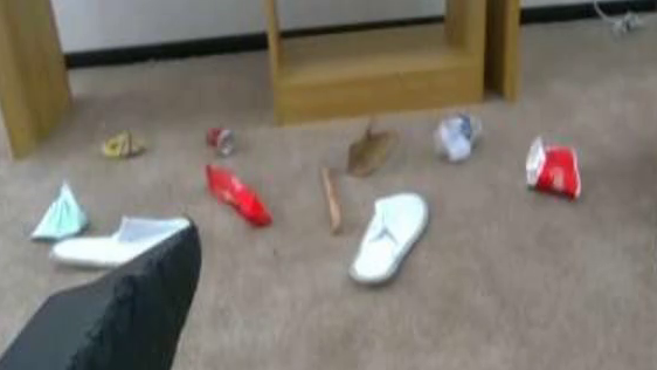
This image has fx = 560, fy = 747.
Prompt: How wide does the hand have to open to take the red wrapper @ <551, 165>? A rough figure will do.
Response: about 11 centimetres

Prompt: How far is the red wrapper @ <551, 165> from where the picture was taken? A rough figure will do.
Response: about 119 centimetres

